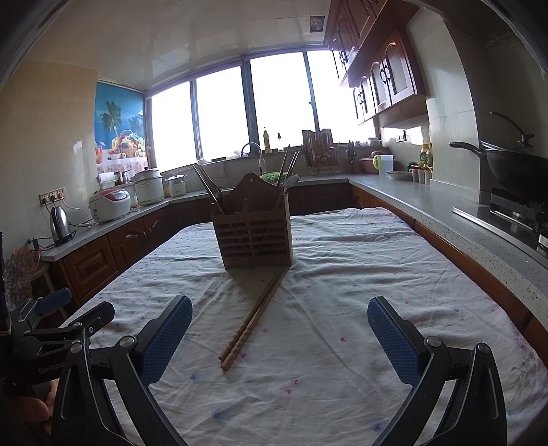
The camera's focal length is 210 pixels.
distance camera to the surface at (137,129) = 1844 mm
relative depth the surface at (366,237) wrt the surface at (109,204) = -554 mm
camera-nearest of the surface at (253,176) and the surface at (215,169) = the surface at (253,176)
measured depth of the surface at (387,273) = 325 mm
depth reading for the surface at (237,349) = 216 mm
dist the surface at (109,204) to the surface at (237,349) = 1360 mm
